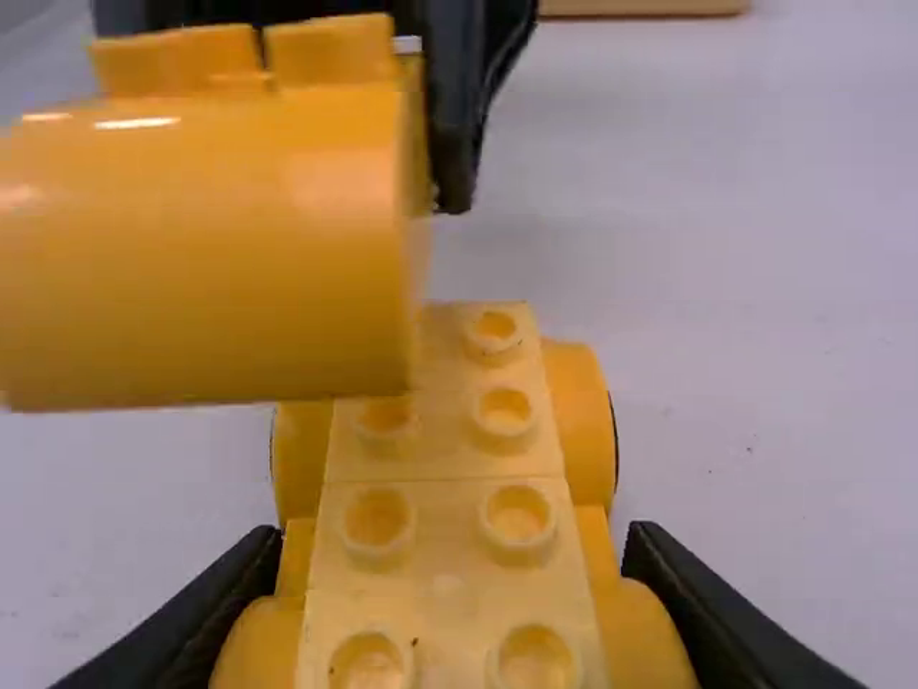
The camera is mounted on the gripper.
Q1. In this image, how far are the gripper's fingertips from the orange block @ (208, 253) in cm?
A1. 7.1 centimetres.

